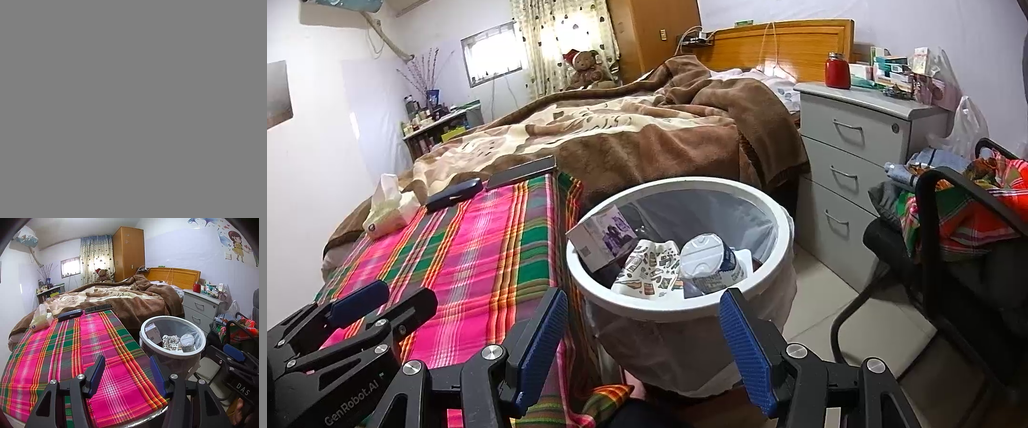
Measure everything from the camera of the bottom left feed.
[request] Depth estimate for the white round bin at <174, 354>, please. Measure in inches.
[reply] 8.9 in
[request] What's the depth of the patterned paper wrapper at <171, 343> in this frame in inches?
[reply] 12.3 in
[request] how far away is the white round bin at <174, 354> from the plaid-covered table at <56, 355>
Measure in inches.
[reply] 13.0 in
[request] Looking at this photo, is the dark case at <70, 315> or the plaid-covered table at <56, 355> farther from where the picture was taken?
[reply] the dark case
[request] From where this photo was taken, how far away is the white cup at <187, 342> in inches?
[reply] 10.6 in
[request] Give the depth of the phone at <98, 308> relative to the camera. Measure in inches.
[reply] 20.3 in
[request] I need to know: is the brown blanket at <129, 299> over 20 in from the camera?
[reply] yes
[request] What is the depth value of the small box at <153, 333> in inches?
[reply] 11.1 in
